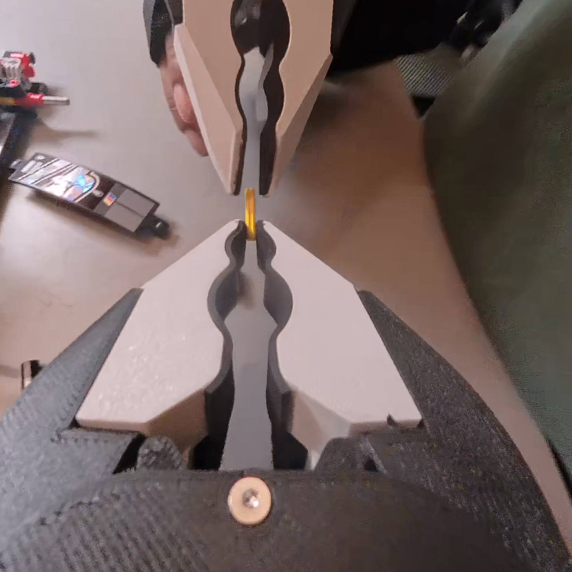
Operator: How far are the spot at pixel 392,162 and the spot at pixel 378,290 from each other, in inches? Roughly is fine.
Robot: 4 inches
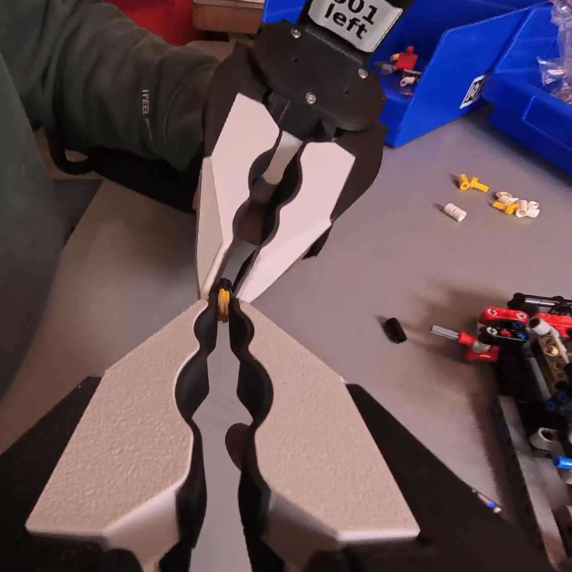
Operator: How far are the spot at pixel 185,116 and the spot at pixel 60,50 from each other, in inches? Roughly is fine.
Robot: 5 inches
